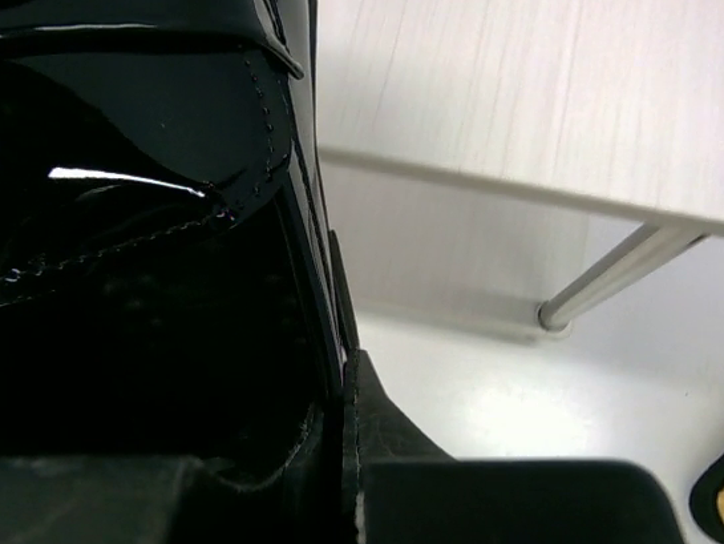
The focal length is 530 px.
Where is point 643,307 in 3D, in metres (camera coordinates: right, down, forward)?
(0.293, 0.038, 0.543)

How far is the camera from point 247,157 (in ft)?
0.34

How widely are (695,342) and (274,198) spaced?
563 millimetres

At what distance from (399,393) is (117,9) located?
48.0 cm

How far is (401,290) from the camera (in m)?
0.50

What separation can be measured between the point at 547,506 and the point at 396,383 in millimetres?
519

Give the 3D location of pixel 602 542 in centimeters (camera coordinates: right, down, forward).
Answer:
(1.4, 1.6, 3.0)

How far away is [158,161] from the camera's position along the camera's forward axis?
0.324 ft

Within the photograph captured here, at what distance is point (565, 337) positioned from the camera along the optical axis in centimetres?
54.1

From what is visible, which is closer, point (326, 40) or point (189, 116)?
point (189, 116)

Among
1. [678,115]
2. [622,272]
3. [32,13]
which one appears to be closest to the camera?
[32,13]

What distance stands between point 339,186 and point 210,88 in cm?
43.9

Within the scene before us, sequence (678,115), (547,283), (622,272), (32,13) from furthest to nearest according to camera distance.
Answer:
(547,283), (622,272), (678,115), (32,13)

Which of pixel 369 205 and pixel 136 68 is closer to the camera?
pixel 136 68

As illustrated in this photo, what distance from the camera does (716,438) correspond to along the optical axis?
1.650 ft

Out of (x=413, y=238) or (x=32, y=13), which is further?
(x=413, y=238)

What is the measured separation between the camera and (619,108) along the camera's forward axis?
0.743 ft

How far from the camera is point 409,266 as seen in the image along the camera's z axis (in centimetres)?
50.8

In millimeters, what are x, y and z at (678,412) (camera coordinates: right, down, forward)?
(314, 140, 512)

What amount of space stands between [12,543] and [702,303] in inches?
24.93

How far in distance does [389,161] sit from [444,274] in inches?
11.29

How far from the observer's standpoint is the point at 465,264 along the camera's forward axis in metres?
0.51

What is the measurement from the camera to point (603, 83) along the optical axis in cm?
23.0
